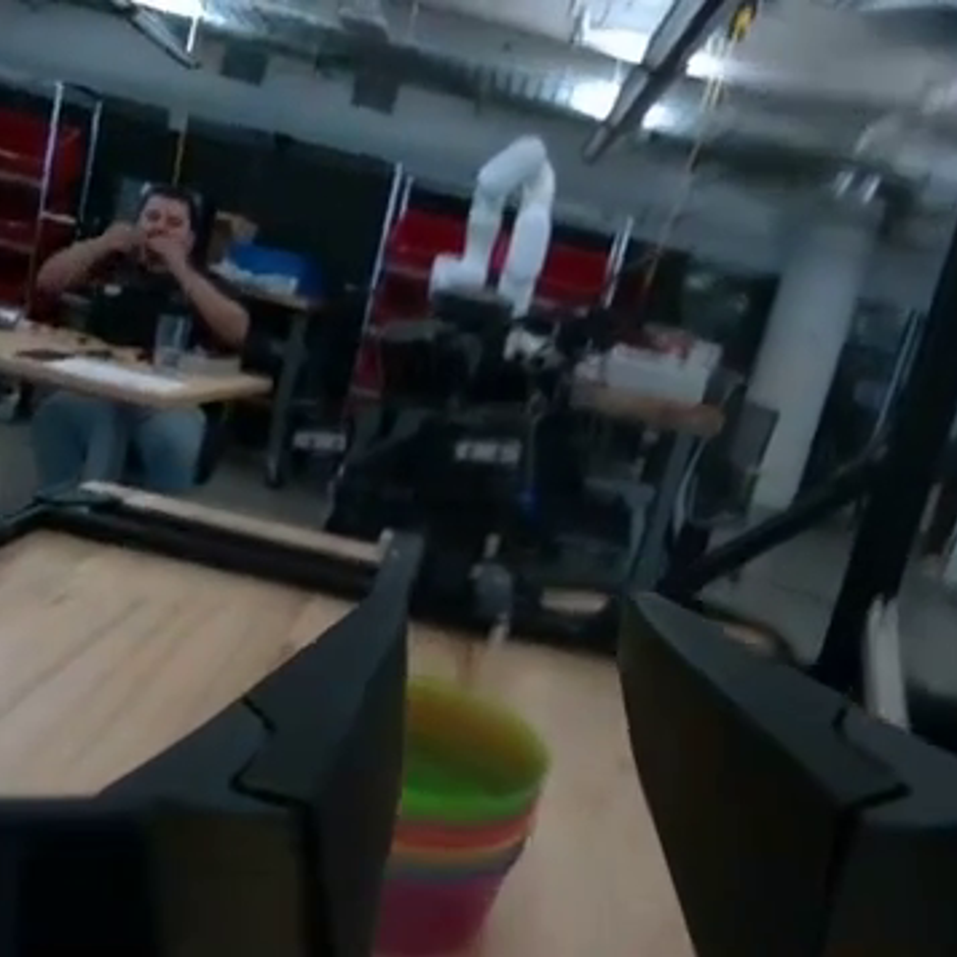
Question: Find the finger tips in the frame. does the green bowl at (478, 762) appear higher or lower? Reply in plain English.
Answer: In the frame, the green bowl at (478, 762) appears lower than the finger tips.

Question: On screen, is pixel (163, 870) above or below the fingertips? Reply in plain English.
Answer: Pixel (163, 870) appears below the fingertips in the frame.

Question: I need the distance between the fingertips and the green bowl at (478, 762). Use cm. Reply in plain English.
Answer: The distance separating the green bowl at (478, 762) from the fingertips is 33.7cm.

